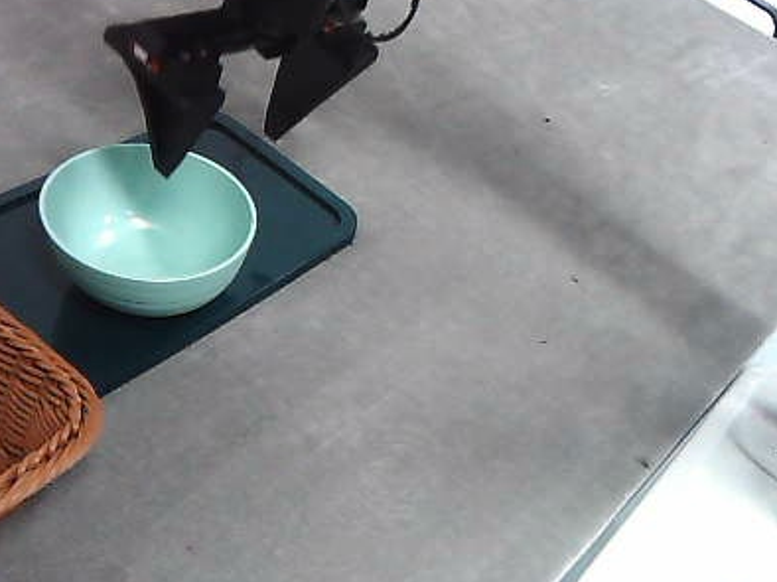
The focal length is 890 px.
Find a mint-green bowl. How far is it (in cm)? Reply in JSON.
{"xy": [150, 245], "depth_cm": 57.1}
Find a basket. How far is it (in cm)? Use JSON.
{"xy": [14, 413], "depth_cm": 44.5}
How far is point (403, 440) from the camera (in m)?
0.52
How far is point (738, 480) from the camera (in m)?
0.56
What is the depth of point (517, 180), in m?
0.71
